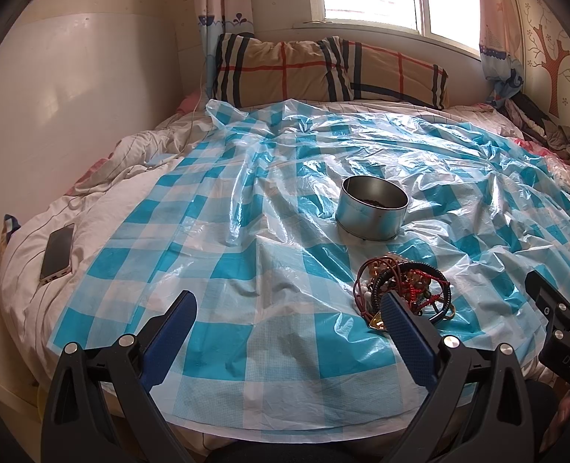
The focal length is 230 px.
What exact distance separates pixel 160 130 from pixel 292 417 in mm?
953

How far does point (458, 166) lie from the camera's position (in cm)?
40.9

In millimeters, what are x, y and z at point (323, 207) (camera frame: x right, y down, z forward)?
(58, -35, 338)

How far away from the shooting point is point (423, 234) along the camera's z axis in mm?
286

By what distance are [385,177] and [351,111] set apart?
55.1 centimetres

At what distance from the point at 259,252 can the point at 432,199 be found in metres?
0.299

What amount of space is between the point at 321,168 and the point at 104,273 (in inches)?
15.85

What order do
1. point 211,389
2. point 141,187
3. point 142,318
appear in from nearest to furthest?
point 211,389 → point 142,318 → point 141,187

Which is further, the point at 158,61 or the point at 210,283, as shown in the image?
the point at 158,61

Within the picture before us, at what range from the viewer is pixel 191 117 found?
2.682 feet

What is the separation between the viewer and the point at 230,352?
16.8 centimetres

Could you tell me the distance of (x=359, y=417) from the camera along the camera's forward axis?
114 mm

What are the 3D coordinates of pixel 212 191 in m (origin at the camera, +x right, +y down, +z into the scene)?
(-0.127, -0.069, 0.382)

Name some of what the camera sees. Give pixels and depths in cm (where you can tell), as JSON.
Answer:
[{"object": "round metal tin", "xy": [374, 214], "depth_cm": 26.6}, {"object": "blue-checked plastic sheet", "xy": [252, 255], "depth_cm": 26.7}, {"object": "phone", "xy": [58, 252]}]

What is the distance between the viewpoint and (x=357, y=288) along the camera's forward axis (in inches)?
8.54

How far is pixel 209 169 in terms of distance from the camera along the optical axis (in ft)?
1.458

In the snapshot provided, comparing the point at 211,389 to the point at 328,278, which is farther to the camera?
the point at 328,278

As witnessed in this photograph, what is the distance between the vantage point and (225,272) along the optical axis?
0.252 metres
